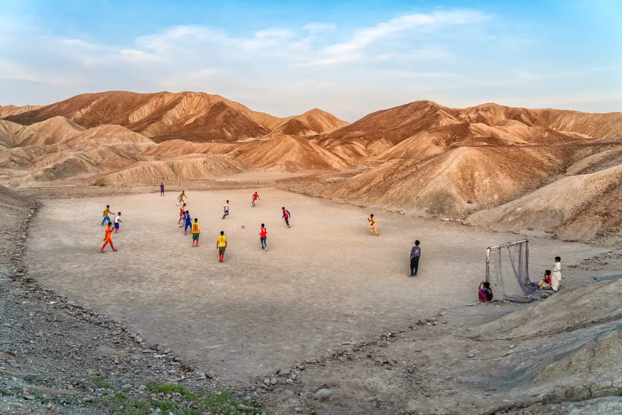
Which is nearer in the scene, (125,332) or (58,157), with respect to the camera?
(125,332)

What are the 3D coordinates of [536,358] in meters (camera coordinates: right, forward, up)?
(3.94, 6.82, -2.63)

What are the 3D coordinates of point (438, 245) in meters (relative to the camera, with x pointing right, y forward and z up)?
(6.38, 19.50, -1.88)

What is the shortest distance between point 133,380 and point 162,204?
26701mm

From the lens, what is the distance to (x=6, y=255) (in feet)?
48.7

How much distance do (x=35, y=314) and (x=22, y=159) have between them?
7378cm

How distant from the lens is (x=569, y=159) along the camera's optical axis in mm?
33844

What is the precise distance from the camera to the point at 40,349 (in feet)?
24.7

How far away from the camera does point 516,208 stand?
23.4m

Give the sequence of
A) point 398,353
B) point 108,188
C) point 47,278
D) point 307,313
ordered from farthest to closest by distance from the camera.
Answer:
point 108,188, point 47,278, point 307,313, point 398,353

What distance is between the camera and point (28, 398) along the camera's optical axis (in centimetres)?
502

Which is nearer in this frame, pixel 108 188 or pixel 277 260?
pixel 277 260

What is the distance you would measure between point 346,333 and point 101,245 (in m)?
13.5

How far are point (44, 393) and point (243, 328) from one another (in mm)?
4967

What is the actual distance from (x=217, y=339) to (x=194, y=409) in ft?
10.4

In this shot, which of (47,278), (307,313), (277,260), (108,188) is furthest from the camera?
(108,188)

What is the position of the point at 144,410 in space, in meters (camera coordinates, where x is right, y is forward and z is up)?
(-2.42, 5.70, -2.95)

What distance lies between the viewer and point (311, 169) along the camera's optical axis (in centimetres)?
7019

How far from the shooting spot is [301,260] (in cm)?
1666

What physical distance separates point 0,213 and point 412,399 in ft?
79.7

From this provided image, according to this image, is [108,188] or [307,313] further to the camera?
[108,188]

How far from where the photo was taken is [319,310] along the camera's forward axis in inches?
441

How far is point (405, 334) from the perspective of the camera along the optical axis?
9.70 meters
